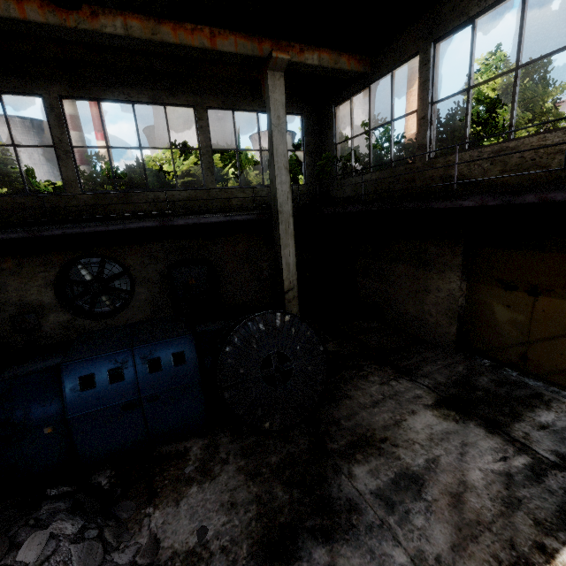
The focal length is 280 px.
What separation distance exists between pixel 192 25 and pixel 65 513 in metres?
9.30

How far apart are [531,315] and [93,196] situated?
12.0 m

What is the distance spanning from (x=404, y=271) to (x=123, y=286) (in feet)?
41.0

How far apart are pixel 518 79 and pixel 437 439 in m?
6.91

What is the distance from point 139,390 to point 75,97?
8642 millimetres

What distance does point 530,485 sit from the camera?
155 inches

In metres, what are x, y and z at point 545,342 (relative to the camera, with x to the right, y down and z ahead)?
(5.52, 1.26, 5.96)

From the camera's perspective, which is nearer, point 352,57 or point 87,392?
point 87,392

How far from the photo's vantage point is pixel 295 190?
11.5 meters

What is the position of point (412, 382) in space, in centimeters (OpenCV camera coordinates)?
(294, 225, 641)

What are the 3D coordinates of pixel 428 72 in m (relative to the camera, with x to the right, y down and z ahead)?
(3.57, -5.17, 6.94)

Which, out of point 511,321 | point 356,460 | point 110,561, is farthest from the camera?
point 511,321

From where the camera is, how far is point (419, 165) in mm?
7582

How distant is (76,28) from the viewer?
18.5 feet

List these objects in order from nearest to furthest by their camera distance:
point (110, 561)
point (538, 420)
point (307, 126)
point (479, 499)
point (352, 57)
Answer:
1. point (110, 561)
2. point (479, 499)
3. point (538, 420)
4. point (352, 57)
5. point (307, 126)

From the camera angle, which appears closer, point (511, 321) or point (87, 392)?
point (87, 392)

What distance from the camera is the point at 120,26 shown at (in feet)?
19.4

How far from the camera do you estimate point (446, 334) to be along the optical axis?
7.71 metres

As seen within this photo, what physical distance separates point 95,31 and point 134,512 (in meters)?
8.72

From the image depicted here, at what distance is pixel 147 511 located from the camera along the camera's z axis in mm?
3996

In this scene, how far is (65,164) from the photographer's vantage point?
326 inches

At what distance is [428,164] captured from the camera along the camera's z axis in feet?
24.1
